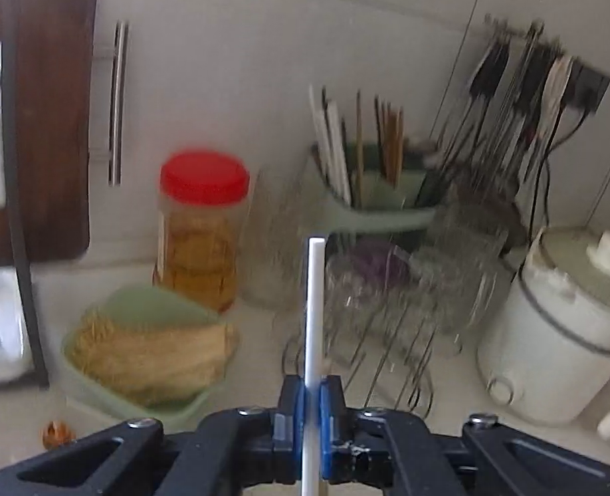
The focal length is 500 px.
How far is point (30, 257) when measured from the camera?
1.382ft

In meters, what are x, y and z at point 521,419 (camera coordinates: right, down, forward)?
(0.254, 0.198, 0.518)

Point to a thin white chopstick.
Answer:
(315, 306)

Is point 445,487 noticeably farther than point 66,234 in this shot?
No

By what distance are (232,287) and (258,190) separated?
0.113m

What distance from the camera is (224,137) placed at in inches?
21.33

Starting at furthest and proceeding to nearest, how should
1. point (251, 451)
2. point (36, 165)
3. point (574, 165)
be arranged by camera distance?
point (574, 165) → point (36, 165) → point (251, 451)

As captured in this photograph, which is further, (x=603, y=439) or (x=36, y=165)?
(x=603, y=439)

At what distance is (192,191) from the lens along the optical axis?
46.5cm

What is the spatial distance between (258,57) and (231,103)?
0.058 meters

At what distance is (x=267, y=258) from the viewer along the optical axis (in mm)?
567

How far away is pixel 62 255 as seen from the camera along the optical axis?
43.7 cm

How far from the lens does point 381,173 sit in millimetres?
595

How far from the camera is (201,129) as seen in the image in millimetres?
523

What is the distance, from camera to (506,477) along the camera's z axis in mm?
71

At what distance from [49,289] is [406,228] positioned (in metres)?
0.424

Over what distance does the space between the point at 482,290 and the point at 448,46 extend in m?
0.322

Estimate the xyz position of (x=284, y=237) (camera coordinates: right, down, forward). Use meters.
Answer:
(-0.022, -0.012, 0.539)
